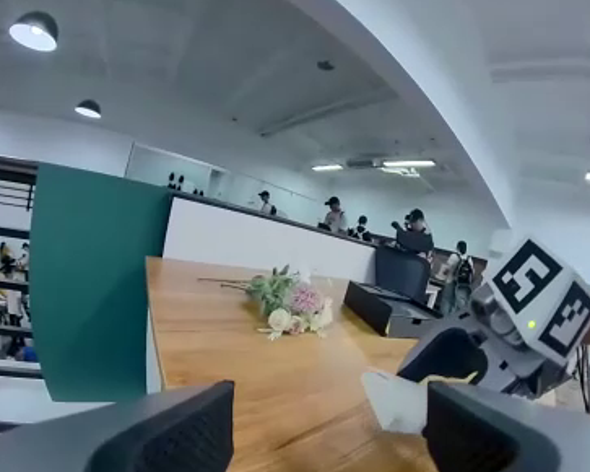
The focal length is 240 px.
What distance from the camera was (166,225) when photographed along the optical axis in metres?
0.789

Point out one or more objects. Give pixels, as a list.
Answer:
- green panel (91, 284)
- case (392, 402)

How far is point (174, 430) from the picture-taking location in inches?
1.91

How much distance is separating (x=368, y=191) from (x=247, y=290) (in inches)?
226.66

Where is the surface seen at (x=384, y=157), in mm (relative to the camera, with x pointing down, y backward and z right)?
(-1828, -5261, 1977)

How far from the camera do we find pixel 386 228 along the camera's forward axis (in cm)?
538.2

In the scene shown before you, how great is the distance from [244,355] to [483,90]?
348.6 cm

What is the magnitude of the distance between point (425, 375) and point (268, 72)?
4554 mm

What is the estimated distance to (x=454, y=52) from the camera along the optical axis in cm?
176.3

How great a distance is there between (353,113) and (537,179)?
3.842 meters

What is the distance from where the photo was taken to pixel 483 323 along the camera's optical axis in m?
0.182

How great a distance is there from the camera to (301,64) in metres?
3.341

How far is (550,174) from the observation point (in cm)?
316.1

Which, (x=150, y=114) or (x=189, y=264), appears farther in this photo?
(x=150, y=114)

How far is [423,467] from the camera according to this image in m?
0.171

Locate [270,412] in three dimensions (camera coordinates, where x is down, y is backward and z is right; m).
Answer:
(0.200, -0.239, -0.033)

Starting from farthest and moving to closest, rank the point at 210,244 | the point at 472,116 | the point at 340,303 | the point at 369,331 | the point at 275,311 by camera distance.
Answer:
the point at 472,116 > the point at 210,244 > the point at 340,303 > the point at 369,331 > the point at 275,311

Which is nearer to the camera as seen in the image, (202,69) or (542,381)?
(542,381)
